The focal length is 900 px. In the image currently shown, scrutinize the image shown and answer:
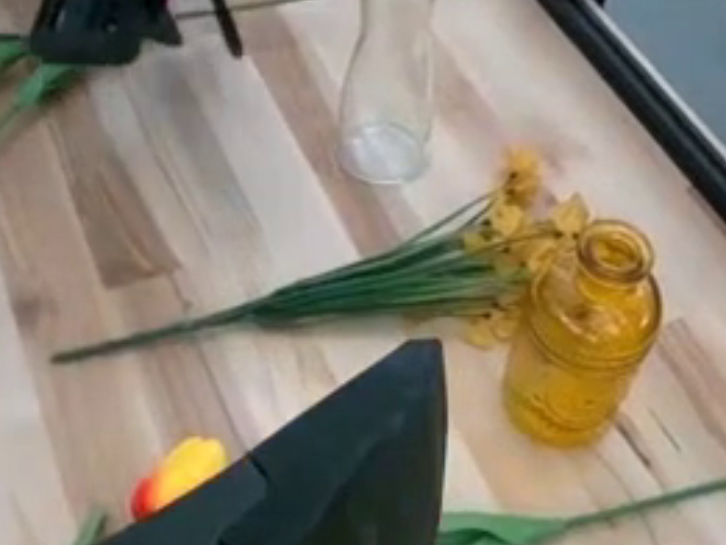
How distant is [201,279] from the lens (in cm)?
51.9

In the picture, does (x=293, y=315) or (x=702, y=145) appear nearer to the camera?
(x=293, y=315)

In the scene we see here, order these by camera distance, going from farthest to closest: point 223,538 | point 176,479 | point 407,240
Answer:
point 407,240 > point 176,479 > point 223,538

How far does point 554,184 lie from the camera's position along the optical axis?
0.570 m

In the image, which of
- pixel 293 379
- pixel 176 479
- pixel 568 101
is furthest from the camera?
pixel 568 101

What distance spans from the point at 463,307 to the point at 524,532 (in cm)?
13.3

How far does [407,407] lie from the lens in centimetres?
8.5

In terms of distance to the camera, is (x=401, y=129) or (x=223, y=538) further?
(x=401, y=129)

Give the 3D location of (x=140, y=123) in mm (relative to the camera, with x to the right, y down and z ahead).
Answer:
(-133, -93, 588)

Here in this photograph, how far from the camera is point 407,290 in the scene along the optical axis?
49.5 centimetres

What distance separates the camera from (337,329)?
0.501 metres

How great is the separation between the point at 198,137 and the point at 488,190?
0.181 metres

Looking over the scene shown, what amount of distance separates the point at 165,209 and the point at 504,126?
0.222 m

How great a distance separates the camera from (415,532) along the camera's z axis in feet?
0.301

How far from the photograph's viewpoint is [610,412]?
0.442 meters

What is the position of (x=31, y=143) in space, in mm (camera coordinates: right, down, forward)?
(-189, -77, 573)

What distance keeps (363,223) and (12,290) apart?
18.6cm

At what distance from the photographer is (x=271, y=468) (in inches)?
2.93

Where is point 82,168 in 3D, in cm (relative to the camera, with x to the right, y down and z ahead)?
(-15.9, -6.2, 56.4)

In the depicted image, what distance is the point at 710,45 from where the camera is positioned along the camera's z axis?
83.03 inches

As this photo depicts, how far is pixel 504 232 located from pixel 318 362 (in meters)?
0.122

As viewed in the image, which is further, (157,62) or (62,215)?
(157,62)

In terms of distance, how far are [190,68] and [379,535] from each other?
0.575 metres
